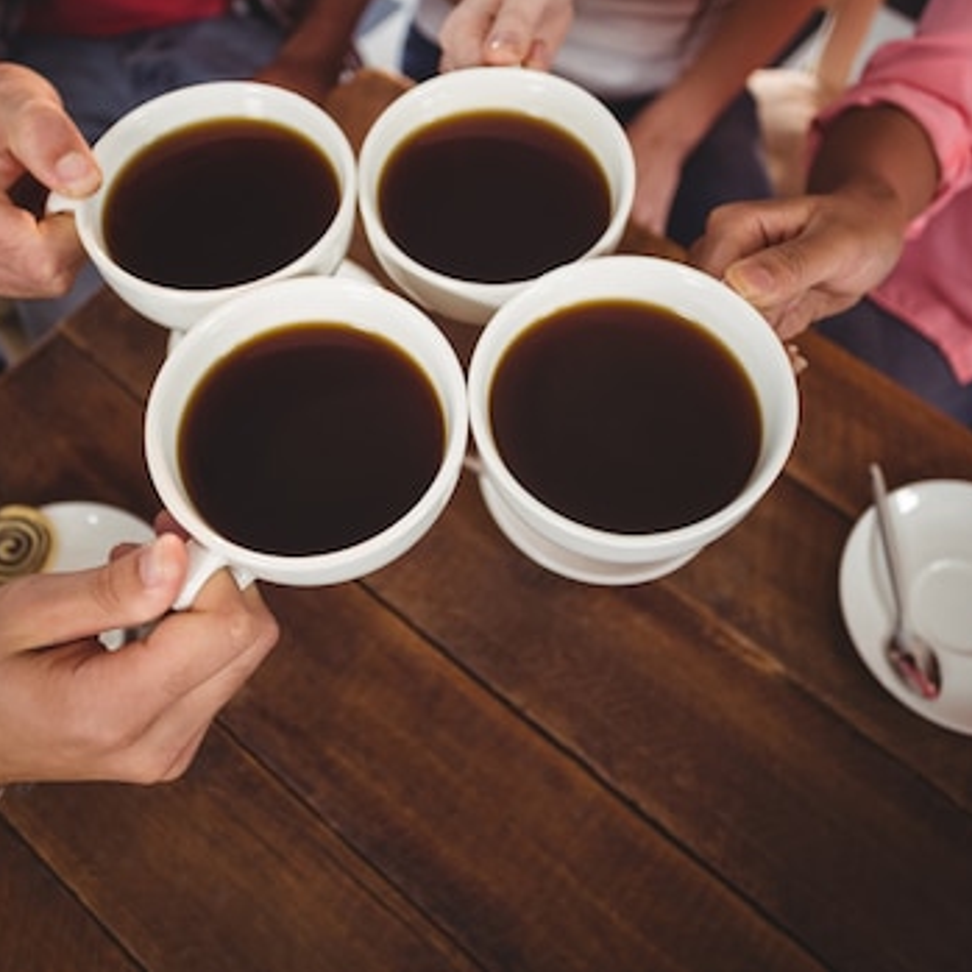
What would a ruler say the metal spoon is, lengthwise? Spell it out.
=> One hundred twenty-one millimetres
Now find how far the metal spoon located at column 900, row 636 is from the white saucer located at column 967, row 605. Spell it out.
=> Fifty-five millimetres
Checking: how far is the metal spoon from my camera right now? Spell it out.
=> Six hundred twelve millimetres
